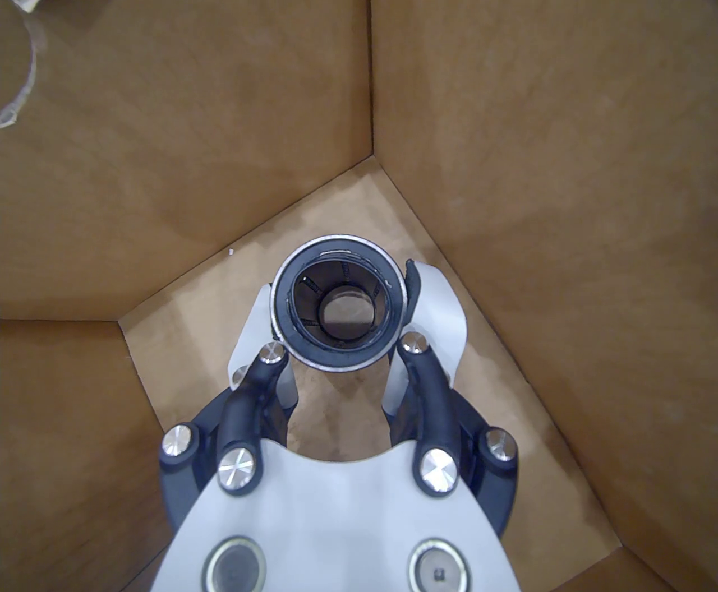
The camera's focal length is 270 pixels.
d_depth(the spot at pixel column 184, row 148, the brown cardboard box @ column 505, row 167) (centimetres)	2.3
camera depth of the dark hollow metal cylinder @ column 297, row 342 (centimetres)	9.7
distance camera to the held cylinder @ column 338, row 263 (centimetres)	10.5
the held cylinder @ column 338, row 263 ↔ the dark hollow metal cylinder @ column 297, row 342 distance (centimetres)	3.3
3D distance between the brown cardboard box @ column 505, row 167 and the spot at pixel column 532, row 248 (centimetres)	2.9
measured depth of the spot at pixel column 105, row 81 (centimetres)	6.7
